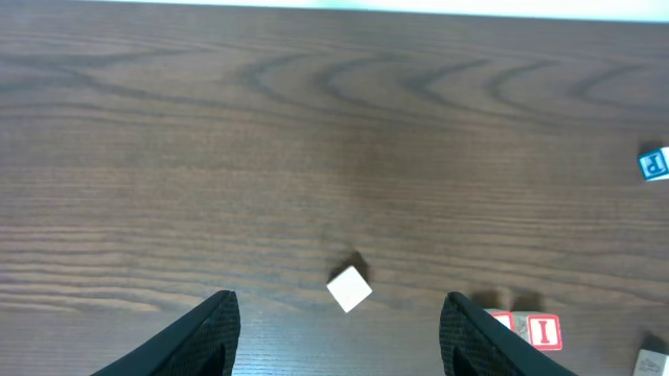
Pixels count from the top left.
Figure out if the end effector must move up or down in its own image frame to point at the block at (537, 325). Tell me briefly.
It has to go down to point at the block at (537, 325).

The distance from the gripper fingertips to the plain pale cube at (349, 288) is what? Tell me briefly.
Around 8.7 in, I'd say.

Compute the depth of the block at (537, 325) in camera coordinates. Tell me briefly.
Maybe 12.2 in.

How much left-right adjustment before the fingers are lined up with the block at (537, 325)? Tell me briefly.
Approximately 7.3 in right.

